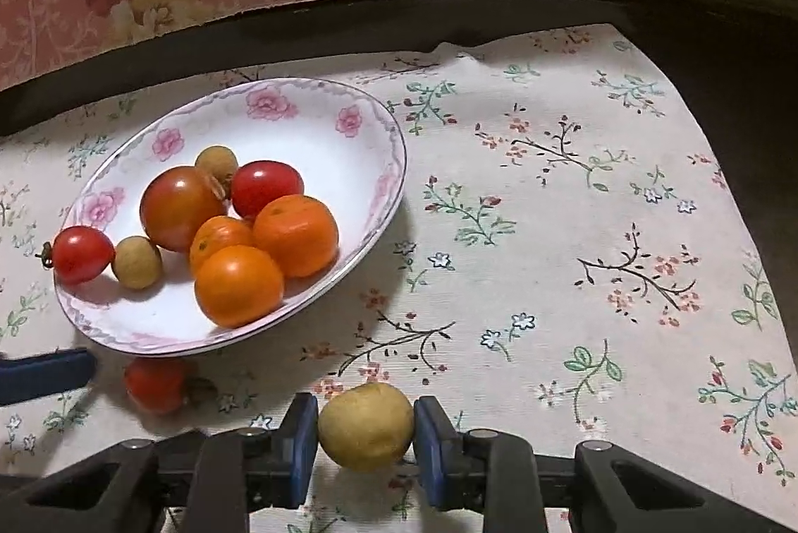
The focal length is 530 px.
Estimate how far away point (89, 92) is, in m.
0.373
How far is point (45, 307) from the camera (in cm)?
25.7
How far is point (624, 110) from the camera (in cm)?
25.5
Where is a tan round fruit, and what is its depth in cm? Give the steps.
Pixel: (365, 426)
Opposite edges: (353, 388), (382, 468)
Span in pixels = sqrt((382 - 353)^2 + (468 - 388)^2) = 85 px
Real span ≈ 2.2 cm
Distance from the camera = focal length * real span / span in pixels = 530 * 2.2 / 85 = 13.7 cm
